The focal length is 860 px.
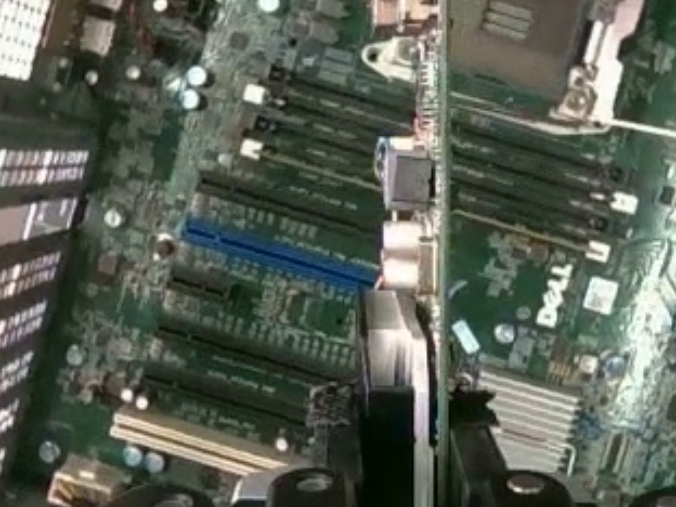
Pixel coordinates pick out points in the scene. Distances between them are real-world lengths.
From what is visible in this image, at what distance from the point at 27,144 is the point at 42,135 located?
0.52 inches

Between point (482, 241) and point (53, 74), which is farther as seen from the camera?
point (482, 241)

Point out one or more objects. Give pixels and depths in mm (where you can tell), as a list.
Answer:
- gpu (410,291)
- green motherboard (274,139): 332 mm
- processor socket (529,29): 327 mm

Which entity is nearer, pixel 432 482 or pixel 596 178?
pixel 432 482

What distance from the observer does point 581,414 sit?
1.131 ft

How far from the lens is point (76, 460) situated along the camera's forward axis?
35.2 centimetres

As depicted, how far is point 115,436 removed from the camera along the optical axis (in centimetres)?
33.9

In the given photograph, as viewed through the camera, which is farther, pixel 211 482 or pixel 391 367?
pixel 211 482

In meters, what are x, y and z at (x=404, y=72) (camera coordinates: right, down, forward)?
(0.026, -0.071, 0.331)

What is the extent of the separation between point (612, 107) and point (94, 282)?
0.705 feet

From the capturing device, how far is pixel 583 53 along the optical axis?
32.7 centimetres

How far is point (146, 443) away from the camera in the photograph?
340 mm

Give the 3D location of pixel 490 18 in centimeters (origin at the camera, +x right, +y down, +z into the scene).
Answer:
(6.0, -9.2, 32.8)

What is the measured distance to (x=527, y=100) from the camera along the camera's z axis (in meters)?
0.33

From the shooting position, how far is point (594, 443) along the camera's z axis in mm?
346

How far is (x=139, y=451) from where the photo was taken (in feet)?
1.14

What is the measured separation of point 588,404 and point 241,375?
13.9 cm

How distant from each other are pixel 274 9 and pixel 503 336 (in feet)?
0.51
